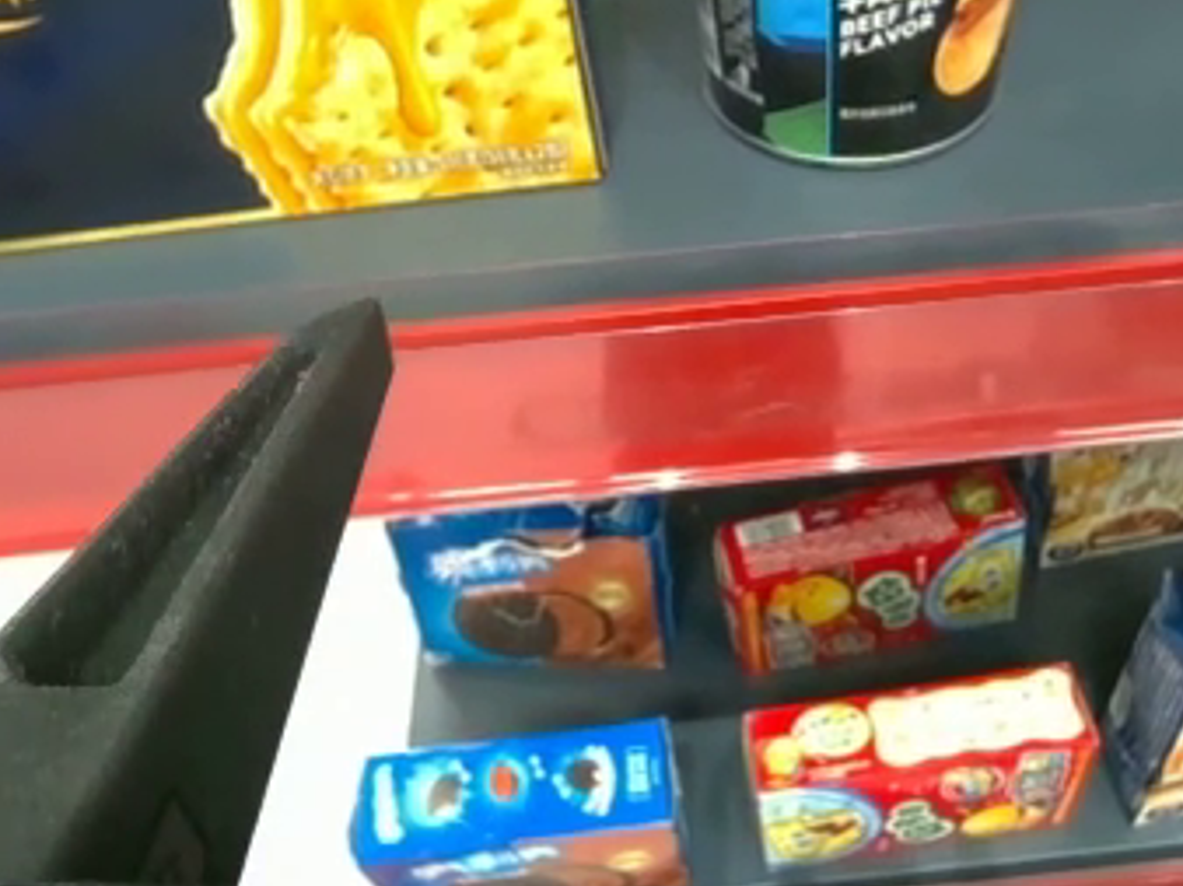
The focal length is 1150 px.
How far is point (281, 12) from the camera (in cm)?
23.2
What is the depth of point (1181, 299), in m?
0.251
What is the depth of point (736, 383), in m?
0.255
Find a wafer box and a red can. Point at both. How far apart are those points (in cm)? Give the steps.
Wafer box: at (61, 5), depth: about 22.5 cm
Red can: at (876, 565), depth: about 60.3 cm
Difference in the image plane: about 26.2 cm
Depth difference = 60.3 - 22.5 = 37.8 cm
Distance = sqrt(difference in the image plane^2 + depth difference^2) = sqrt(26.2^2 + 37.8^2) = 46.0 cm
